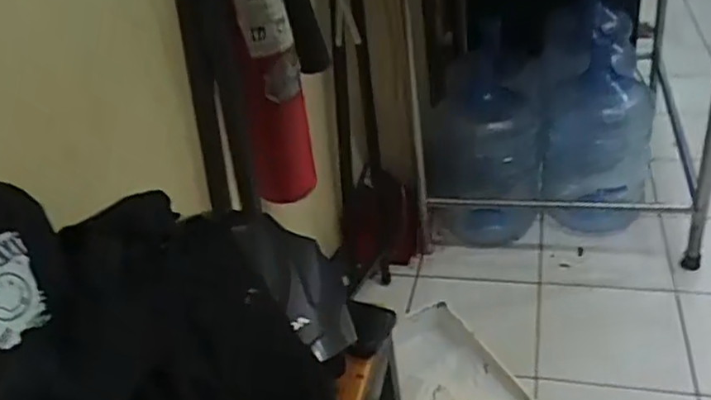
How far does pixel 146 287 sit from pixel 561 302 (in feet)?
3.982

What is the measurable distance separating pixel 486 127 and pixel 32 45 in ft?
3.386

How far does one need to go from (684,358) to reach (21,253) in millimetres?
1308

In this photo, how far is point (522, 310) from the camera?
1.623m

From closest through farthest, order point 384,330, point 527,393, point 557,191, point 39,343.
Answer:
point 39,343 < point 384,330 < point 527,393 < point 557,191

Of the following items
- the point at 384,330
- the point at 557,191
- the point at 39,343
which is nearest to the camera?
the point at 39,343

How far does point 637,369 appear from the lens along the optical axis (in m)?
1.405

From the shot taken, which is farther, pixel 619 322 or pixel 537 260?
pixel 537 260

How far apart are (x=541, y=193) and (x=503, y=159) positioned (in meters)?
0.148

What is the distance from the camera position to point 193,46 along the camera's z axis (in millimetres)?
1136

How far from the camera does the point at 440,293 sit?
1781 millimetres

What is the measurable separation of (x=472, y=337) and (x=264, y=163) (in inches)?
24.07

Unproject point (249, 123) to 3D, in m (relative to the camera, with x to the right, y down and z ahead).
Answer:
(-0.207, -0.149, 1.289)

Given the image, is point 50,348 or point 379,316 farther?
point 379,316

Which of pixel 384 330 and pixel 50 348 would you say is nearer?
pixel 50 348

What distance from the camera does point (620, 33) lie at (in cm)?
196.4

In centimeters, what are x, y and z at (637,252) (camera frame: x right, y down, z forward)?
(69.3, 12.9, 163.7)

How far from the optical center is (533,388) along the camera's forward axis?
1.429 meters

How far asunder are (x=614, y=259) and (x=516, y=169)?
0.325 m

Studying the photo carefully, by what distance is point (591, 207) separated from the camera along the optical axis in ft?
5.533

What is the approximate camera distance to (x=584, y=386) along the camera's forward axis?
1.407 m

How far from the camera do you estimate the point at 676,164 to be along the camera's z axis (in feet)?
6.325

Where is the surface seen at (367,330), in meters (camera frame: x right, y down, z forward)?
(0.016, 0.176, 0.898)
